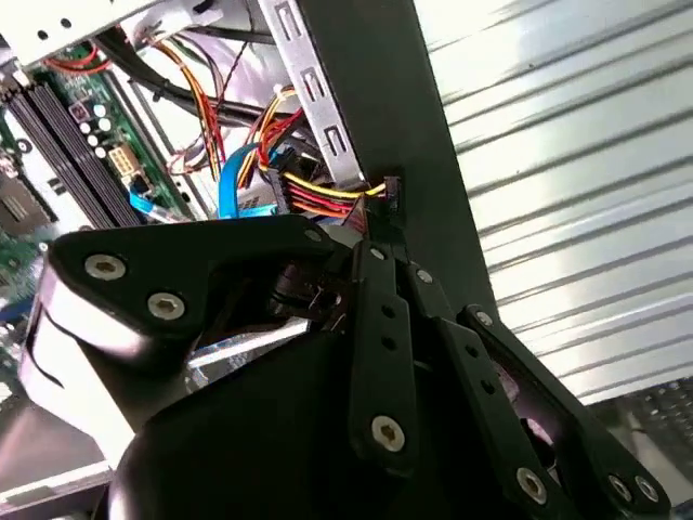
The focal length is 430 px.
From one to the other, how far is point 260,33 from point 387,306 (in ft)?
0.870

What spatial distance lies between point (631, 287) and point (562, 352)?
0.092 m

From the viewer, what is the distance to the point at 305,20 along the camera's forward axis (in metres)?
0.147

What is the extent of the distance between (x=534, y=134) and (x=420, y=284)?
10.41 inches

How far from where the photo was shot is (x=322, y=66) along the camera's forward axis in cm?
15.5

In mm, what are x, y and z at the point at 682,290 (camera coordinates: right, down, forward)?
(323, 32, 405)

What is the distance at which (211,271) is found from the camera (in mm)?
85

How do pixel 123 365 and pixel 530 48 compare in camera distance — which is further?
pixel 530 48

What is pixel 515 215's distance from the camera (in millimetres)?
368

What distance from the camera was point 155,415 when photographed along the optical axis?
0.062m

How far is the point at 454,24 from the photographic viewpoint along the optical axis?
0.295 metres

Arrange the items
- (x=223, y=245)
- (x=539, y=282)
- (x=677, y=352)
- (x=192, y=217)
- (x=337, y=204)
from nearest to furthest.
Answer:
(x=223, y=245), (x=337, y=204), (x=192, y=217), (x=539, y=282), (x=677, y=352)

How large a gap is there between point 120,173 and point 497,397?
0.320 metres

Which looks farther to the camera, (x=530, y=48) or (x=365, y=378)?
(x=530, y=48)

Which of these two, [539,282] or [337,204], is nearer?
[337,204]

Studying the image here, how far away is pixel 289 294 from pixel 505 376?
0.061m

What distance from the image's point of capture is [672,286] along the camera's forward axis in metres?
0.403

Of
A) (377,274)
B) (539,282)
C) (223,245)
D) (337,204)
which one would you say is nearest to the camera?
(223,245)

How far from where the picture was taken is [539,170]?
0.349 meters

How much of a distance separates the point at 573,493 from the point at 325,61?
0.143 metres

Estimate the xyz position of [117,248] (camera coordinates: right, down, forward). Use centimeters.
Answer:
(-4.1, -0.2, 7.7)

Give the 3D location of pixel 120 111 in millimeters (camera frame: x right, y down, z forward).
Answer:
(-160, -105, 303)

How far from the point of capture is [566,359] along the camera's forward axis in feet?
1.453
